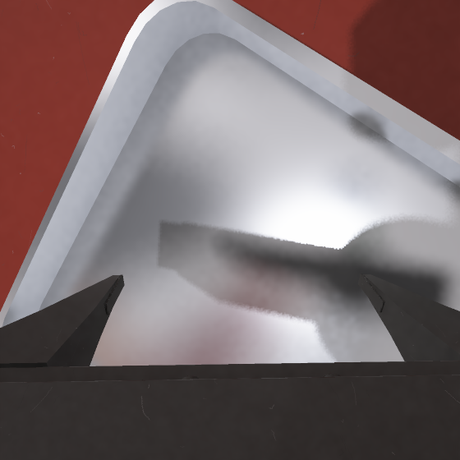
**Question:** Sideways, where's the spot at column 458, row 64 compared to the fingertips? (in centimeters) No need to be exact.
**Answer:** 9 right

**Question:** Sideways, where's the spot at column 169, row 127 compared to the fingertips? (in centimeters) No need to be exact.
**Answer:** 4 left

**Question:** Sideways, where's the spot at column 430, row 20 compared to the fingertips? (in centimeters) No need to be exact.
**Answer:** 8 right

